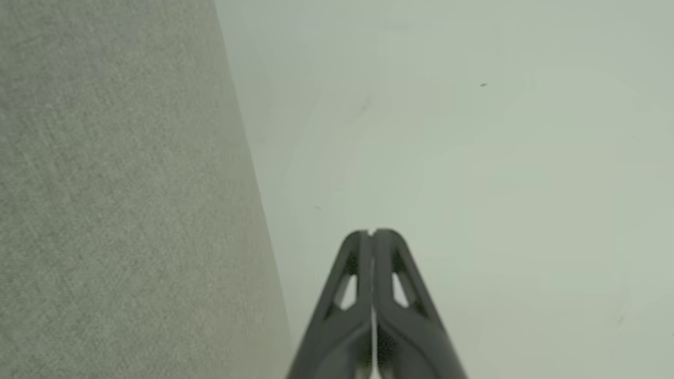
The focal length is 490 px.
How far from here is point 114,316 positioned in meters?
0.20

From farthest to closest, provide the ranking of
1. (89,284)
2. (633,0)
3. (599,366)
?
1. (599,366)
2. (633,0)
3. (89,284)

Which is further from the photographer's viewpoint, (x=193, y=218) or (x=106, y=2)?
(x=193, y=218)

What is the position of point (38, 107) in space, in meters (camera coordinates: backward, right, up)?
(-0.167, -0.102, 0.028)

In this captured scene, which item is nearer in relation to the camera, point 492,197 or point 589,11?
point 589,11

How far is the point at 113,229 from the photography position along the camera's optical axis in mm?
201

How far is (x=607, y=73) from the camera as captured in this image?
58.9 cm

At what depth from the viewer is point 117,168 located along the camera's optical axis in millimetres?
206

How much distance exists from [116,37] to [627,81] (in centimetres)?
60.4

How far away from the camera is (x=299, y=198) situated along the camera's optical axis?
0.74 metres

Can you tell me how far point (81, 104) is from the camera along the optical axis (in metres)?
0.19

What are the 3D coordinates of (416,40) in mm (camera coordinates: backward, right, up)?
(-594, 99, 187)

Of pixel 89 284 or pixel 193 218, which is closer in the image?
pixel 89 284

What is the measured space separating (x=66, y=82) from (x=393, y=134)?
20.28 inches

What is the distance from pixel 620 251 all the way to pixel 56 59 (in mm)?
778

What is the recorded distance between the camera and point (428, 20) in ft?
1.90

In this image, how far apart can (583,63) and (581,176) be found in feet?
0.54

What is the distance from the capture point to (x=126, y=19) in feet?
0.73

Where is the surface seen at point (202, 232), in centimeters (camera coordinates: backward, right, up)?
(-27.8, -7.6, -2.4)

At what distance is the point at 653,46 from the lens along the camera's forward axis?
565mm

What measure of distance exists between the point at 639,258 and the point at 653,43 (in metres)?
0.34

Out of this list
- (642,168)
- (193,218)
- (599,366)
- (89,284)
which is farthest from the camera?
(599,366)

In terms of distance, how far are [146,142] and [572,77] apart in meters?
0.55
